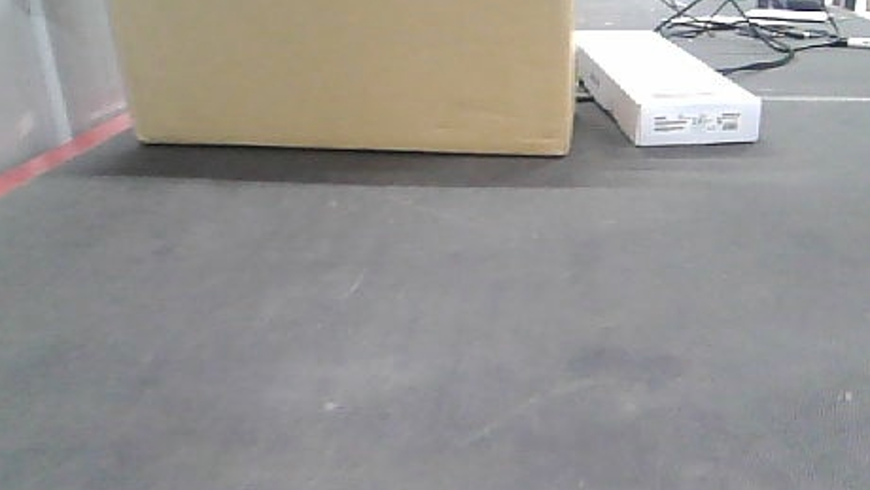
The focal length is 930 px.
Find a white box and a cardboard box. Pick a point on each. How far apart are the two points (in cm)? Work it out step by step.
White box: pixel (668, 99), depth ≈ 103.5 cm
Cardboard box: pixel (428, 59), depth ≈ 93.7 cm
Difference across the image ≈ 25.0 cm
Depth difference = 103.5 - 93.7 = 9.8 cm
Distance = sqrt(difference across the image^2 + depth difference^2) = sqrt(25.0^2 + 9.8^2) = 26.9 cm
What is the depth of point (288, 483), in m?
0.430
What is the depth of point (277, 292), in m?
0.640
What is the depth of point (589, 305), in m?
0.625
